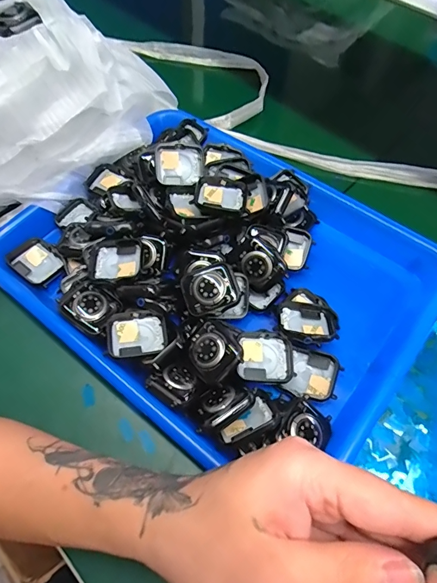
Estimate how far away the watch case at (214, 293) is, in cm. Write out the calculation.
Edges: (184, 301), (236, 282)
True size ≈ 4.3 cm
Apparent size = √((236 - 184)² + (301 - 282)²) = 55 px
Focal length ≈ 400 px
Depth = focal length × true size / apparent size = 400 × 4.3 / 55 = 31.3 cm
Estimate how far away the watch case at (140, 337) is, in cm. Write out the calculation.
Edges: (106, 334), (167, 334)
True size ≈ 4.5 cm
Apparent size = 167 - 106 = 61 px
Depth = focal length × true size / apparent size = 400 × 4.5 / 61 = 29.5 cm
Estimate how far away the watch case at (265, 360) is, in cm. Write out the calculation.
Edges: (237, 367), (293, 367)
True size ≈ 4.2 cm
Apparent size = 293 - 237 = 56 px
Depth = focal length × true size / apparent size = 400 × 4.2 / 56 = 30.0 cm
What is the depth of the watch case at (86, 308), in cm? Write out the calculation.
Edges: (60, 298), (102, 332)
True size ≈ 4.2 cm
Apparent size = √((102 - 60)² + (332 - 298)²) = 54 px
Depth = focal length × true size / apparent size = 400 × 4.2 / 54 = 31.1 cm
